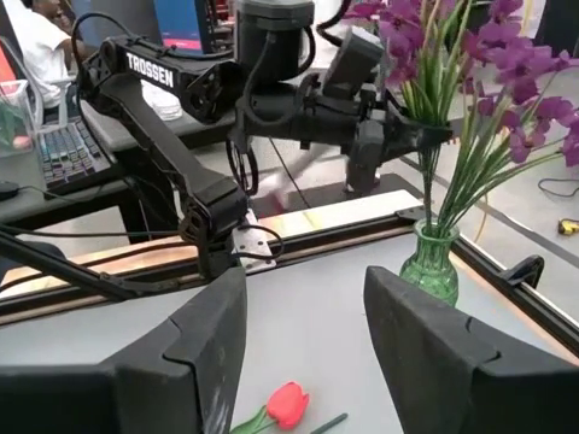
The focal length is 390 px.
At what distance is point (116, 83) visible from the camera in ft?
1.771

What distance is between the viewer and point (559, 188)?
254.2cm

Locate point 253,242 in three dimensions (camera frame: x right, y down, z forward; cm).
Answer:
(-5.9, 4.2, 63.1)

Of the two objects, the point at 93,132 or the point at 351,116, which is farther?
the point at 93,132

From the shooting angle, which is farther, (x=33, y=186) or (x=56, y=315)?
(x=33, y=186)

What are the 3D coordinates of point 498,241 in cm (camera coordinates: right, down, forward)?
(110.0, 13.0, 210.0)

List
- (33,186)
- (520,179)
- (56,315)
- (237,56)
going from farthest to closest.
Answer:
(520,179), (33,186), (56,315), (237,56)

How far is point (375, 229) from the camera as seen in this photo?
68.0 centimetres

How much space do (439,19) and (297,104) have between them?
13.7 centimetres

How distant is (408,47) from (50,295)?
1.879 ft

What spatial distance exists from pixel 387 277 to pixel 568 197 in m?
2.892

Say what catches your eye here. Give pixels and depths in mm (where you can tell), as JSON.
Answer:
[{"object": "green vase", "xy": [433, 261], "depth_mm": 462}, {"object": "pink-red bud", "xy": [288, 404], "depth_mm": 389}, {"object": "person", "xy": [41, 35]}]

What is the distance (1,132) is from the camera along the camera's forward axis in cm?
94.0

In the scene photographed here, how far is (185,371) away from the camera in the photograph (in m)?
0.054

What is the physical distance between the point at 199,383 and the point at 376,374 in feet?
1.409

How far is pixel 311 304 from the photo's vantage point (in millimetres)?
540

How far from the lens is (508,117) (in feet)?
1.029

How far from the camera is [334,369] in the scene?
1.484 feet
